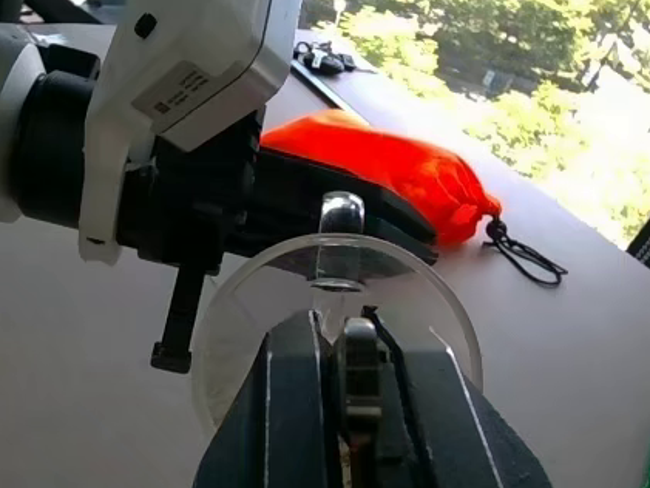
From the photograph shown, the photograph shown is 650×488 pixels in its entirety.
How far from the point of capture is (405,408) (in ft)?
0.232

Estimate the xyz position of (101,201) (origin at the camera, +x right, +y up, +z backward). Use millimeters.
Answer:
(-68, 13, -181)

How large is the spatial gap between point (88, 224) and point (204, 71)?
0.229ft

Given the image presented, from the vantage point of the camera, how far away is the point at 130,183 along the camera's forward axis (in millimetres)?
185

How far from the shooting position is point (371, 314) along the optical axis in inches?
3.53

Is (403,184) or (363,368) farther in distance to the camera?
(403,184)

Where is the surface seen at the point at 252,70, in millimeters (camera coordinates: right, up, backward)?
(-17, 41, -146)

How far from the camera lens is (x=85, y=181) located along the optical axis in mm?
177

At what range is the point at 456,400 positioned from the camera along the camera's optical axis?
7.1 centimetres

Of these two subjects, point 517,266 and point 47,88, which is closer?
point 47,88

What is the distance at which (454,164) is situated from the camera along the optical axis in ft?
1.593

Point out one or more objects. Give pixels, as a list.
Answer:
- orange pouch (385, 175)

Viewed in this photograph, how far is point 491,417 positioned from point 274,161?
0.146m

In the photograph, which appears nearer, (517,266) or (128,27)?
(128,27)

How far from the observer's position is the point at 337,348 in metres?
0.077

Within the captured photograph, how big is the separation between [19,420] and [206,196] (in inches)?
6.46

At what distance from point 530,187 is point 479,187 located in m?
0.162

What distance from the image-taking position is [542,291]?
1.631ft
